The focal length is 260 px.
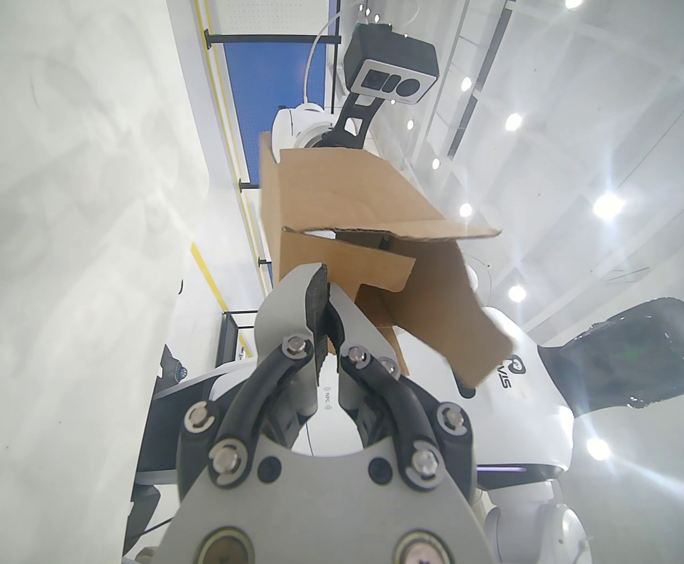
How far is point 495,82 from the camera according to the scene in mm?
3942

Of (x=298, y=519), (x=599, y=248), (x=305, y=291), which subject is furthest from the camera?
(x=599, y=248)

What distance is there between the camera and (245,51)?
219.0cm

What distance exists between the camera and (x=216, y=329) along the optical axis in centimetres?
221.0

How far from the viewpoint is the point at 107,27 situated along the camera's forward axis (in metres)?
0.224

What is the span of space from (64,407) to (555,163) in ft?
15.555

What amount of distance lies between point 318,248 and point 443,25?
6.310m

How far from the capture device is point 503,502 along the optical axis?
377 millimetres

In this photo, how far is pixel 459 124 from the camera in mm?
4540

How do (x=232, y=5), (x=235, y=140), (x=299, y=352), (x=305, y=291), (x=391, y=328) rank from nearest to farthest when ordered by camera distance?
(x=299, y=352)
(x=305, y=291)
(x=391, y=328)
(x=232, y=5)
(x=235, y=140)

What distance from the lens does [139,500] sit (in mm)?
588

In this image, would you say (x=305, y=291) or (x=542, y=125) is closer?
(x=305, y=291)

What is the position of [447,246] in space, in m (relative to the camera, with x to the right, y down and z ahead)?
(0.050, -0.017, 0.124)

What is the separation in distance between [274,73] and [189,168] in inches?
101.28

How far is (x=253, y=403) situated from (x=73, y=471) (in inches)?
10.01

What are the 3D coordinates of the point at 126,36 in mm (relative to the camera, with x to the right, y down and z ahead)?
(-245, -282, 257)

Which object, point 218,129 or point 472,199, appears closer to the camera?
point 218,129

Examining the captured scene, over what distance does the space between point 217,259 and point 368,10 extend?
5.871 metres

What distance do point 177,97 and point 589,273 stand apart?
4.599m

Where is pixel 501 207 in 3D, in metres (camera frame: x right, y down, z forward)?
(2.555, -1.199, 4.234)

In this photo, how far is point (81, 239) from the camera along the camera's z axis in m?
0.208

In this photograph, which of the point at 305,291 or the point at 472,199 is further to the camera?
the point at 472,199

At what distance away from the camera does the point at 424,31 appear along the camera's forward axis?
4.658m
